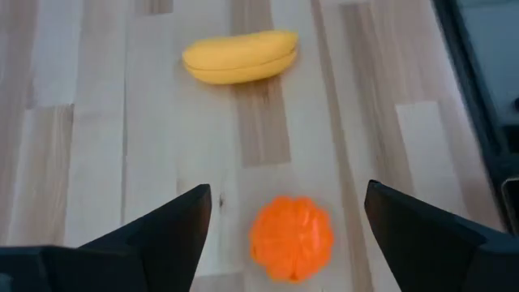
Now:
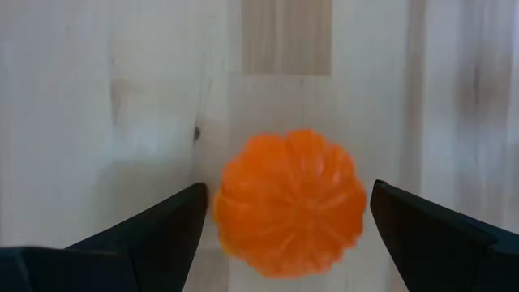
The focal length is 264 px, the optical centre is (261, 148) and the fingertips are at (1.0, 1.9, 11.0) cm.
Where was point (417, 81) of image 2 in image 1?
[344, 157]
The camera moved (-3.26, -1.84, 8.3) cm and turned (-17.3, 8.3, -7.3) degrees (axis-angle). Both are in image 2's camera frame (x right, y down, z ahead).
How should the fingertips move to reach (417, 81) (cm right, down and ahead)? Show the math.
In image 1: (344, 157)
Lens distortion: small
Without the rotation = (344, 157) rotated by (17.3, -8.3, 7.3) degrees = (309, 85)
Parallax in x = 309 − 417 = -108 px
Pixels from centre = 309 − 261 = 48 px
Depth = (focal length × move right − pixels from centre × move ahead) / parallax = (264 × (-3.26) − 48 × 8.3) / (-108) = (-860.64 − 398.4) / (-108) = -1259.04 / (-108) = 11.7 cm
Right of the camera = (x − centre x) × depth / focal length = (417 − 261) × 11.7 / 264 = 6.9 cm
Down from the camera = (y − centre y) × depth / focal length = (81 − 148) × 11.7 / 264 = -3.0 cm
From the fingertips = (right, down, depth) − fingertips = (6.9, -3.0, 11.7) − (1.0, 1.9, 11.0) = (5.9, -4.9, 0.7) cm
Is that point where the fingertips would close? no
